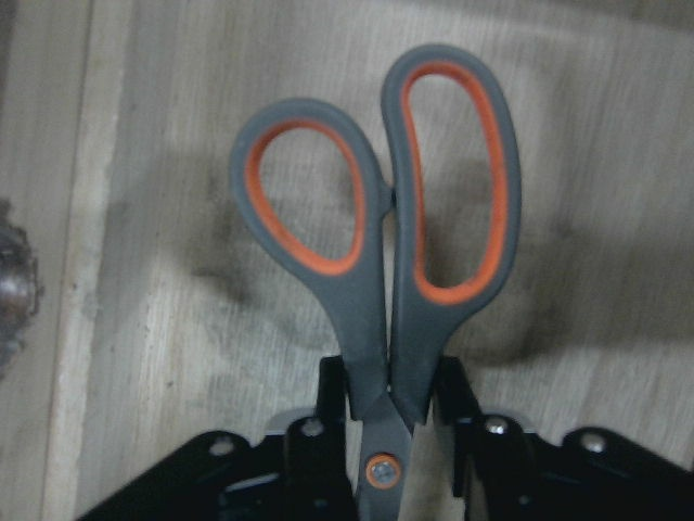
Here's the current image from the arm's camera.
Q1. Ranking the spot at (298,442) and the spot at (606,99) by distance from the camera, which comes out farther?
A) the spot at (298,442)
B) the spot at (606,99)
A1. B

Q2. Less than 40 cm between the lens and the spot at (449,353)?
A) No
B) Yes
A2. B

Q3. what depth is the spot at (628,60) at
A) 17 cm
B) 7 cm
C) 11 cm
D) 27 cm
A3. A

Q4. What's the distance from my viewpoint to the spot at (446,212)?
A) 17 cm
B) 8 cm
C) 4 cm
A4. A

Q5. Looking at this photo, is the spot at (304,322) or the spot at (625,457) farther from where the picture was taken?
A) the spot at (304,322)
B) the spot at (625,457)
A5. A

